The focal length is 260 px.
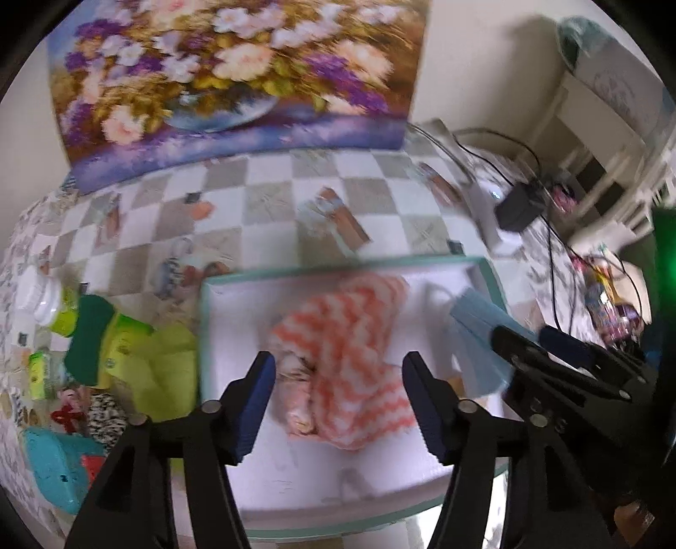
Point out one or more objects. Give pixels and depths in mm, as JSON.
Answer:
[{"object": "tray", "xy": [203, 338], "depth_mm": 196}]

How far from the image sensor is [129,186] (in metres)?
0.29

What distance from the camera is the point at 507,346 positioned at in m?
0.14

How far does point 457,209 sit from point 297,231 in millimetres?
224

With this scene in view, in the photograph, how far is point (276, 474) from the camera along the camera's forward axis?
0.584 ft

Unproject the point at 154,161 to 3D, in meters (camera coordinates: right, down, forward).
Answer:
(-0.286, -0.202, 0.294)

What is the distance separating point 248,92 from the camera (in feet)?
0.85

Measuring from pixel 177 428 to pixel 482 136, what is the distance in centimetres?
64.3

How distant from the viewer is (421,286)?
265mm

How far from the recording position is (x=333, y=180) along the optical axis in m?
0.32

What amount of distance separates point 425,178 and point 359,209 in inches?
5.16

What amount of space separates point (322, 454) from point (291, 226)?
233mm

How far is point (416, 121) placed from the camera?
41.2 centimetres

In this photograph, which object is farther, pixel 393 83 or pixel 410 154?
pixel 410 154

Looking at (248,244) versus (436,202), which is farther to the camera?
(436,202)

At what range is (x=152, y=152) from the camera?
282mm

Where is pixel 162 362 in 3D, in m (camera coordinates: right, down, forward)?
(-0.153, 0.064, 0.185)

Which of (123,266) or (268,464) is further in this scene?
(123,266)
